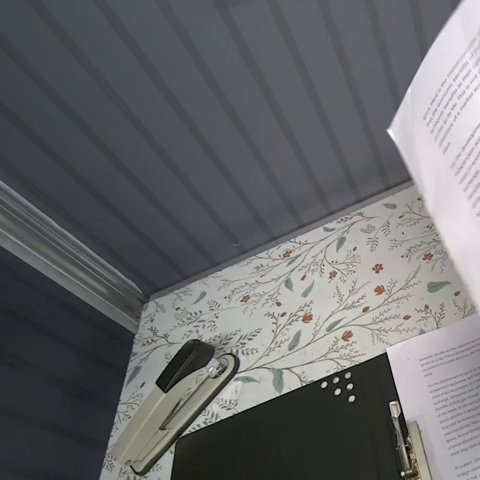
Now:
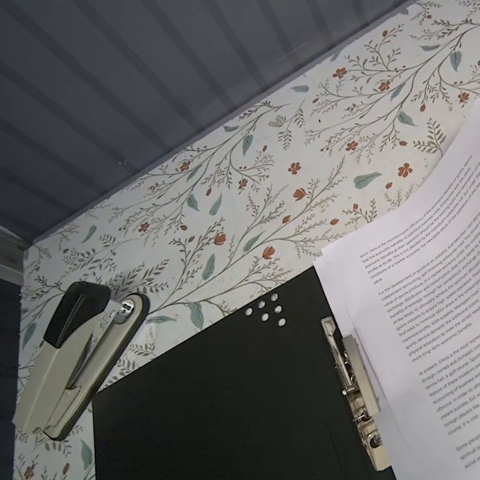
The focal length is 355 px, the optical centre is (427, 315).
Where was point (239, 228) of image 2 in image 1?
[325, 311]
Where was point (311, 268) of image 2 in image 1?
[384, 355]
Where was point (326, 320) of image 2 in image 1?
[393, 403]
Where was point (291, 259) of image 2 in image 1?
[366, 344]
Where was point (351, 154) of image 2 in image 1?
[427, 263]
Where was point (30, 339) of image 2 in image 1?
[133, 379]
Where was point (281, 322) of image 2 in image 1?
[351, 398]
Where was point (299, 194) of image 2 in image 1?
[379, 290]
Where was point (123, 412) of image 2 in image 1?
[199, 458]
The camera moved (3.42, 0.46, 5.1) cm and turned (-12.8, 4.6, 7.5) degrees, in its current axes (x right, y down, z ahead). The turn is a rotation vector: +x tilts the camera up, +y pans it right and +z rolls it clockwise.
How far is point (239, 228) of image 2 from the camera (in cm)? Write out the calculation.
Same point in image 1: (325, 311)
Lens distortion: small, but non-square pixels can throw off triangulation
Depth ≈ 41.5 cm
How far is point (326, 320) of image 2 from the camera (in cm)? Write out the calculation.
Same point in image 1: (393, 403)
Lens distortion: small, but non-square pixels can throw off triangulation
Depth ≈ 33.2 cm
